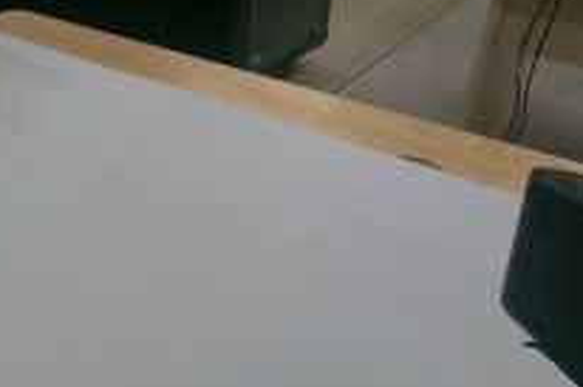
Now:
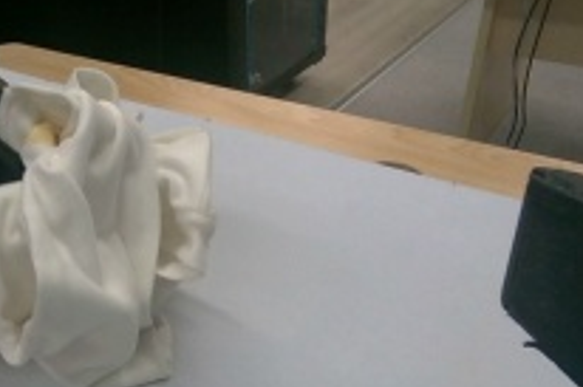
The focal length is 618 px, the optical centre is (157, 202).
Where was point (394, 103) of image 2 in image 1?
[393, 92]
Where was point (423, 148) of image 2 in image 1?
[444, 144]
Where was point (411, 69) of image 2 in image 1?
[412, 59]
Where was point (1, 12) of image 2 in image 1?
out of view
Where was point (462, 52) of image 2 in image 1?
[463, 45]
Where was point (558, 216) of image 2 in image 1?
on the gripper
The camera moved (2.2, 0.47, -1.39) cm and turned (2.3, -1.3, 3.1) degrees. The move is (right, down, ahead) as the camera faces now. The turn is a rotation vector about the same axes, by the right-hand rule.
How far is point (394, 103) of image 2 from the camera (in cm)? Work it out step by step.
Same point in image 1: (393, 92)
Lens distortion: small
Corrected for the turn = (393, 92) rotated by (-2.3, 1.3, -3.1) degrees = (402, 104)
Disparity in x = 402 - 394 = 8 px, too small to triangulate
Estimated depth ≈ 205.4 cm
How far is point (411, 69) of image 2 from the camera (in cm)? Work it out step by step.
Same point in image 1: (412, 59)
Lens distortion: small
Corrected for the turn = (412, 59) rotated by (-2.3, 1.3, -3.1) degrees = (419, 70)
Disparity in x = 419 - 411 = 8 px, too small to triangulate
Estimated depth ≈ 227.1 cm
